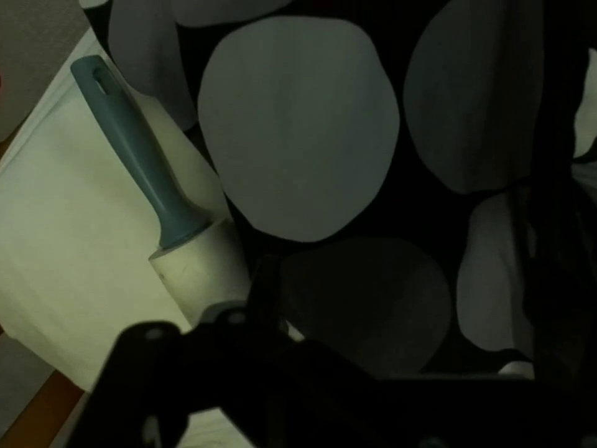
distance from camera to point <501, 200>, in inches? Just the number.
10.5
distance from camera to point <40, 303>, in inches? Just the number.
15.4
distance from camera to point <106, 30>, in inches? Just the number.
11.7
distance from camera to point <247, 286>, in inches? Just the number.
12.6
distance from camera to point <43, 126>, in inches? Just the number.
14.3
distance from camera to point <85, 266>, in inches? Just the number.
14.6
